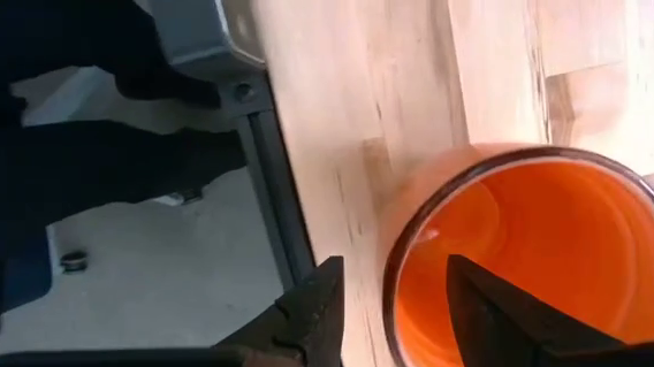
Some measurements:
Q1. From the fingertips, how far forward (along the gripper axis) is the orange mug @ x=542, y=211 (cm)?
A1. About 5.8cm along the axis.

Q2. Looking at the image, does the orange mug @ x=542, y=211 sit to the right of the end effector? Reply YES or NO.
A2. YES.

